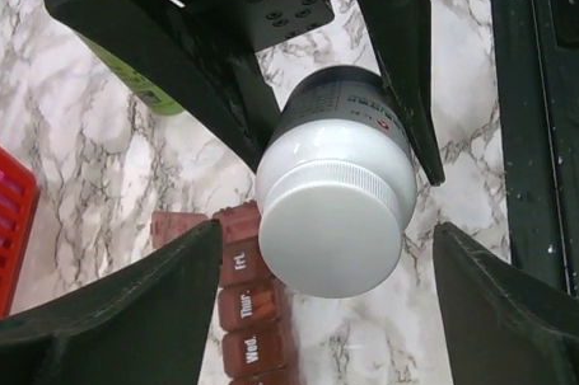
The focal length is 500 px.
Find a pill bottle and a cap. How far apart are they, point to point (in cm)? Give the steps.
Pill bottle: at (335, 187), depth: about 12.5 cm
Cap: at (332, 225), depth: about 13.0 cm
Offset in the image plane: about 1.0 cm
Depth offset = 13.0 - 12.5 = 0.5 cm
Total distance = sqrt(offset in the image plane^2 + depth offset^2) = sqrt(1.0^2 + 0.5^2) = 1.1 cm
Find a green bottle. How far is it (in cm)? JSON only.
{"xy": [159, 107], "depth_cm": 41.1}
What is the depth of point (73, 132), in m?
0.43
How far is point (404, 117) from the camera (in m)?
0.17
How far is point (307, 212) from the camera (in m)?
0.13
